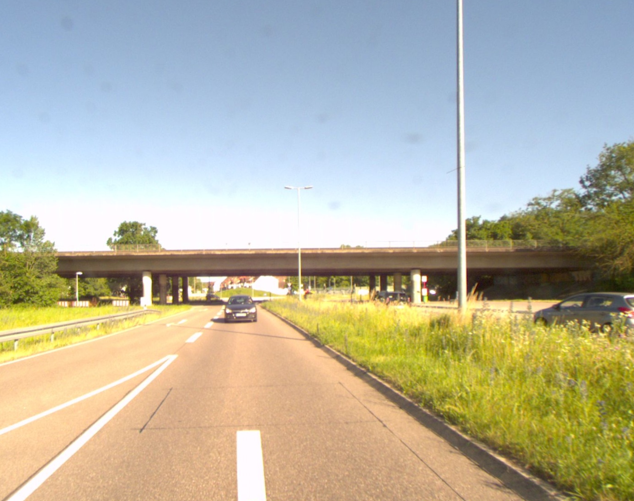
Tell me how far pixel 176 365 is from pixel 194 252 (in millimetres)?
41184

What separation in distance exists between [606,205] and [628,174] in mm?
5339

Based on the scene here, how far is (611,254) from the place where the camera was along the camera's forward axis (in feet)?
164

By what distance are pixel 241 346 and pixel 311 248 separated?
38.7 meters

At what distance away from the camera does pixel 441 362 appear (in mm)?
7160

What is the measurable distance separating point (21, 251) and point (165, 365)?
140ft

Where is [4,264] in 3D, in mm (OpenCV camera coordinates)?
(-30542, 1228, 35868)

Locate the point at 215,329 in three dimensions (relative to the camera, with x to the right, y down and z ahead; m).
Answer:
(-4.68, 3.57, 18.03)

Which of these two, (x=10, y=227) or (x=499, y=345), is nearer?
(x=499, y=345)

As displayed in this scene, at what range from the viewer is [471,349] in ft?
25.4

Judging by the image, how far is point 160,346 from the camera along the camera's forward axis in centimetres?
1272

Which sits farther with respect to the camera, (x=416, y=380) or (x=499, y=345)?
(x=499, y=345)

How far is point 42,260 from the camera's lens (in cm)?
4105

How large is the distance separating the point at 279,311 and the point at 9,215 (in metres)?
31.7

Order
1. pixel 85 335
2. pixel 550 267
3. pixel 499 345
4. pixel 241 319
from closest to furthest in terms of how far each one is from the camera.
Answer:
pixel 499 345 < pixel 85 335 < pixel 241 319 < pixel 550 267

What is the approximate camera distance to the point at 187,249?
4969cm

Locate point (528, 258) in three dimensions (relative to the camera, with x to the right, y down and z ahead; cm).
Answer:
(2445, 142, 5557)

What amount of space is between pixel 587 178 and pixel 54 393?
58.1 metres

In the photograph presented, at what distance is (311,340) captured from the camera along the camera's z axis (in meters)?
13.1

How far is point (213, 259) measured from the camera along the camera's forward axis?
51381mm

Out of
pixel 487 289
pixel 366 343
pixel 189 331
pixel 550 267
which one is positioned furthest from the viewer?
pixel 487 289

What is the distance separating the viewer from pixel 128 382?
737 centimetres
